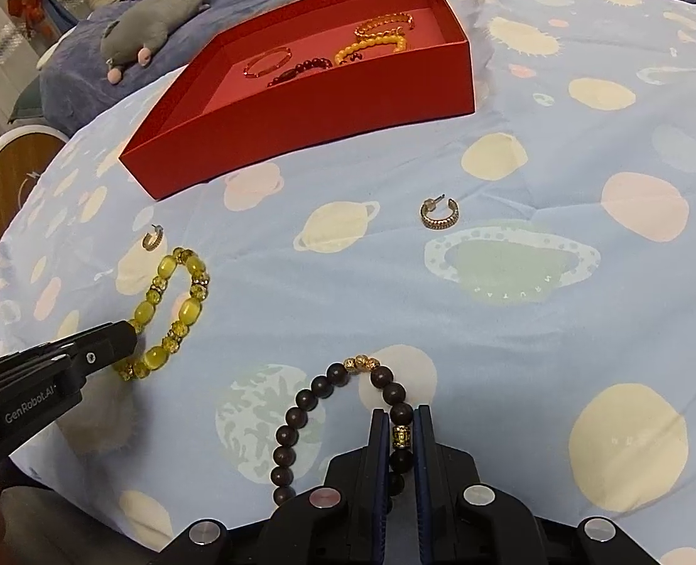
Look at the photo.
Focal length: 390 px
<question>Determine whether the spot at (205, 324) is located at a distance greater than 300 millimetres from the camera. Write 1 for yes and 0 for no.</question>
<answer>0</answer>
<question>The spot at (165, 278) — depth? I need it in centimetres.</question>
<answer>22.2 centimetres.</answer>
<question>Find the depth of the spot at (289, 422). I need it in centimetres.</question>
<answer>14.3 centimetres.</answer>
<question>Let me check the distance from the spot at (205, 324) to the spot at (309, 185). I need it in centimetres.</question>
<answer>9.5 centimetres.</answer>
